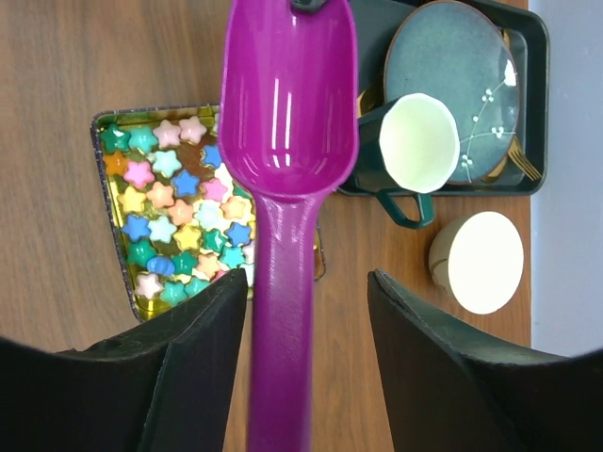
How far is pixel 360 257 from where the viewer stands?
1.407 ft

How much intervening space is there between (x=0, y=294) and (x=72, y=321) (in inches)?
2.24

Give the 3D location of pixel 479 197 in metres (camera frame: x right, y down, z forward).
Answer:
(0.229, -0.047, 0.496)

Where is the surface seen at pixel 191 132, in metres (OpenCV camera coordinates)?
(-0.106, -0.090, 0.332)

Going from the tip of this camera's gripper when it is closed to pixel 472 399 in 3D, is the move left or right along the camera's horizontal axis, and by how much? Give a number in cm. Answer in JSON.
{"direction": "right", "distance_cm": 2.6}

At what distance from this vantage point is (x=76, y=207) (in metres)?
0.32

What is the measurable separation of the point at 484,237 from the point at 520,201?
0.16 meters

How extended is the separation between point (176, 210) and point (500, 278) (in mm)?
363

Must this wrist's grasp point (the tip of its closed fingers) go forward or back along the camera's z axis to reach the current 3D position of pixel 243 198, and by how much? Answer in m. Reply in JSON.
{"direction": "forward", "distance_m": 0.207}

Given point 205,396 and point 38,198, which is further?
point 38,198

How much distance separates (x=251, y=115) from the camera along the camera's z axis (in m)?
0.16

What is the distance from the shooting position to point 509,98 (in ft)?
1.56

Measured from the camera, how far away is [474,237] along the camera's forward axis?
412 millimetres

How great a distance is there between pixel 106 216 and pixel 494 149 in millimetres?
449

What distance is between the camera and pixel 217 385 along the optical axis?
10.7 cm

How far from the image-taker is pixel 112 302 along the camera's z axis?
33.1cm

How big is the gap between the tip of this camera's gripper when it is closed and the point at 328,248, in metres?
0.26

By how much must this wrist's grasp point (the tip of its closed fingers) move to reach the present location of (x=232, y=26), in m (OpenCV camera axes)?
(-0.031, -0.105, 0.006)

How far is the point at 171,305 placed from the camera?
0.34 meters

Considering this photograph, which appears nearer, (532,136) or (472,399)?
(472,399)

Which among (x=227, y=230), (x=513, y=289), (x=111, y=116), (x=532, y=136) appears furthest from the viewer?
(x=532, y=136)

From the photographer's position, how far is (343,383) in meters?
0.43

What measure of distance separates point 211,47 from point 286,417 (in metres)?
0.34

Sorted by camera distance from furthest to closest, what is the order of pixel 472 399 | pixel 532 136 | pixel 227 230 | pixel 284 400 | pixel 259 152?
1. pixel 532 136
2. pixel 227 230
3. pixel 259 152
4. pixel 284 400
5. pixel 472 399

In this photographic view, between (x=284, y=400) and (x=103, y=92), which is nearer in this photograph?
(x=284, y=400)

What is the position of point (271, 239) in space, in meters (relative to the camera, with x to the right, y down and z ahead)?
(-0.013, 0.003, 0.134)

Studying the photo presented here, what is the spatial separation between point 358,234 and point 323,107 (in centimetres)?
27.3
